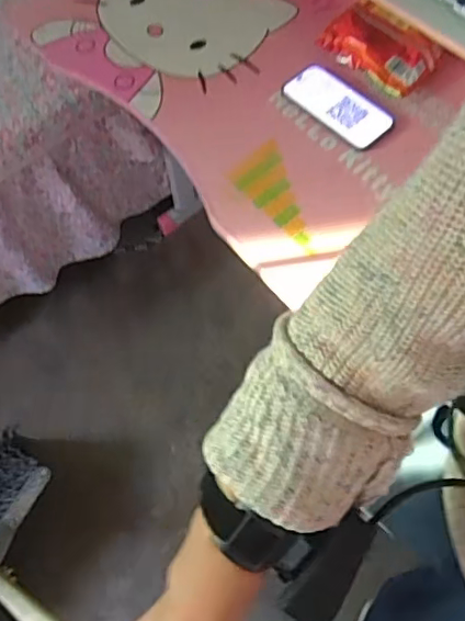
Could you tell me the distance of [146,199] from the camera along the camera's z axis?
1438 millimetres

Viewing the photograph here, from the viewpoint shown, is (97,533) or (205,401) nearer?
(97,533)

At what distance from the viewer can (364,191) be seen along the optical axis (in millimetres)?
812

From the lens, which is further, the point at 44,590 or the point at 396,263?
the point at 44,590

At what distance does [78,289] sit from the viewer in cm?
141.3

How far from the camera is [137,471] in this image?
49.62 inches

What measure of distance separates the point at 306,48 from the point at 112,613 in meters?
1.021

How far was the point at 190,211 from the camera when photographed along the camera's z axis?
5.009ft

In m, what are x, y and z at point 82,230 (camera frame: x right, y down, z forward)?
(-0.332, -0.176, 1.341)

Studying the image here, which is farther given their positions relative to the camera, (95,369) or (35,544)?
(95,369)

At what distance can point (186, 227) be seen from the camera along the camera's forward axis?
1524 mm

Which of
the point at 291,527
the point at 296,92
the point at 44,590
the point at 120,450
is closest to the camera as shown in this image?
the point at 291,527

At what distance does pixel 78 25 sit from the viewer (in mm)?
979

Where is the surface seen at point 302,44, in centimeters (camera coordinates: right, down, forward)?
(10.6, -40.5, 92.1)

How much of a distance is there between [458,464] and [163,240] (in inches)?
45.08

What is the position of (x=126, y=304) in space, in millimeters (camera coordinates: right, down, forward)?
(-247, -14, 1423)

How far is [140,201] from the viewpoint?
143.3 cm

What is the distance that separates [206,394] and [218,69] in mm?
697

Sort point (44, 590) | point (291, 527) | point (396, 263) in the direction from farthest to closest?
point (44, 590), point (291, 527), point (396, 263)

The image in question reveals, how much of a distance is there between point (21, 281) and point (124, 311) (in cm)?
23.8

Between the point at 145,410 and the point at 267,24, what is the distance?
79.9 cm

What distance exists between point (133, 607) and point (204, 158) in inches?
32.20

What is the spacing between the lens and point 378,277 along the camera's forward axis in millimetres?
277
